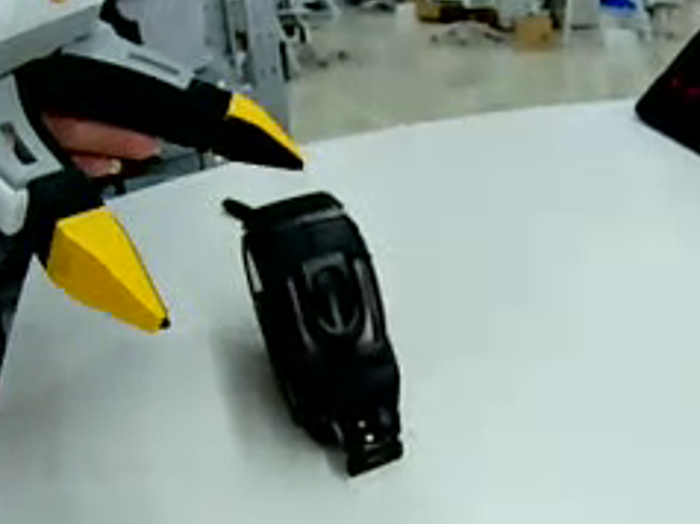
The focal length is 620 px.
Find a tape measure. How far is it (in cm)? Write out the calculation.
Pixel: (330, 322)
Edges: (288, 201), (367, 469)
Apparent size = sqrt((367 - 288)^2 + (469 - 201)^2) = 279 px
Actual size ≈ 11.6 cm
Distance from the camera = focal length * actual size / apparent size = 620 * 11.6 / 279 = 25.8 cm
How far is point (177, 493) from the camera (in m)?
0.24
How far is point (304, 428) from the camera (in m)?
0.27
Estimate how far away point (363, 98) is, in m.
3.10
